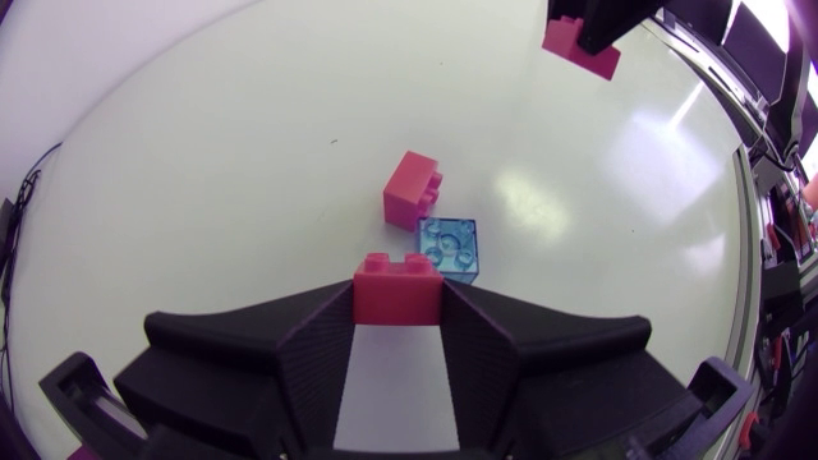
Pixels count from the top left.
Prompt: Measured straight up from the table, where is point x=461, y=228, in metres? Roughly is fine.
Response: Its height is 0.02 metres.

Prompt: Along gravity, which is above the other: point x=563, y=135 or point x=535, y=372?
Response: Point x=535, y=372 is higher.

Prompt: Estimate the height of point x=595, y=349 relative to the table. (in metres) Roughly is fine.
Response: Its height is 0.11 metres.

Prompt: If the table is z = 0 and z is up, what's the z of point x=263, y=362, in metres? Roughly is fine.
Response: It's 0.11 metres up.

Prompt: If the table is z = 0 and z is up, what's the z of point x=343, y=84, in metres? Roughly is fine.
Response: It's 0.00 metres up.

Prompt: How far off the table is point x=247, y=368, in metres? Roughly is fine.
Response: Its height is 0.11 metres.

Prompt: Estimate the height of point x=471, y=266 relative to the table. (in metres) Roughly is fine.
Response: Its height is 0.02 metres.

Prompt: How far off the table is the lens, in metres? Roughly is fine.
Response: The camera is at 0.15 metres.

